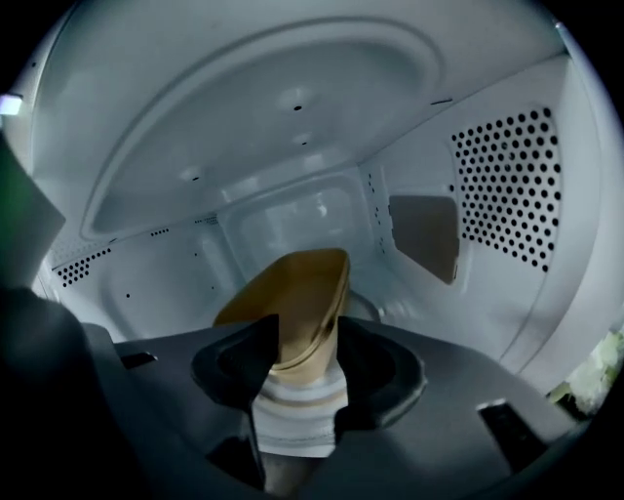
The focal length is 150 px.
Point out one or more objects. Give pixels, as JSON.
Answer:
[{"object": "microwave", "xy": [292, 128]}, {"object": "yellow container", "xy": [298, 288]}]

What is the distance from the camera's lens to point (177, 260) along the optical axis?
0.532ft

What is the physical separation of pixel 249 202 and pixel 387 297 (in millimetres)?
263

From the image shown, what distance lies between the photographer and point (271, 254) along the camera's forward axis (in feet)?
0.896

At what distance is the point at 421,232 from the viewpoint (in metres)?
0.125

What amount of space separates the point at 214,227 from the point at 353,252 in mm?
263

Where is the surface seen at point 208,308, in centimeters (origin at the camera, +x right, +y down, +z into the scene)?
(-15.8, 9.4, 18.8)

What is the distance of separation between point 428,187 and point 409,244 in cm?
7.0

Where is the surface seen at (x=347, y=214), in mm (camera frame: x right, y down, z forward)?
(63, -57, 253)

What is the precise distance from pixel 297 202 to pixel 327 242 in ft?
0.290

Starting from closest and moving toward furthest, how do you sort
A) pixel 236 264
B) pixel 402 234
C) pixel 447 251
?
1. pixel 447 251
2. pixel 402 234
3. pixel 236 264

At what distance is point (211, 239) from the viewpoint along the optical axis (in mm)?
236

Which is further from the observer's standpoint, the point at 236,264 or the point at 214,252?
the point at 236,264

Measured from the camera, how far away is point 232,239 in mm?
264

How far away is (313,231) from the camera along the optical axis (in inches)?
10.32

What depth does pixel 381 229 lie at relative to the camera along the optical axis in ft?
0.706

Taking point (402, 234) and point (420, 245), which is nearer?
point (420, 245)

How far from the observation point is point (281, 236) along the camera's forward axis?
26.5 centimetres
